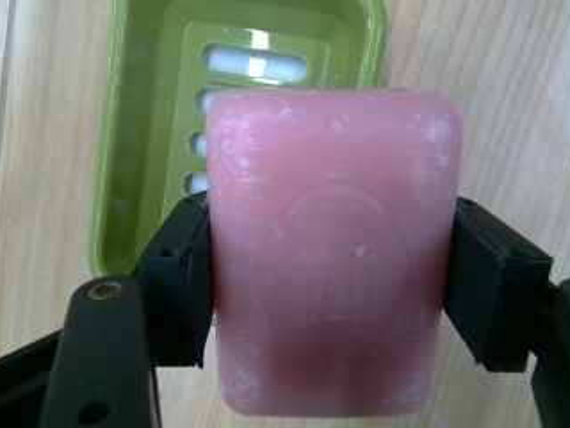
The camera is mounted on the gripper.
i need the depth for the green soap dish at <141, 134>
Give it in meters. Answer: Somewhere near 0.147 m.
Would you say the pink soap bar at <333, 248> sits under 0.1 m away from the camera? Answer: Yes.
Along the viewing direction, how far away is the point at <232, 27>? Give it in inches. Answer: About 6.2 in from the camera.
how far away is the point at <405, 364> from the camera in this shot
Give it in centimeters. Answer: It's about 7.7 cm away.
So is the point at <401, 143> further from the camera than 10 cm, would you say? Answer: No.
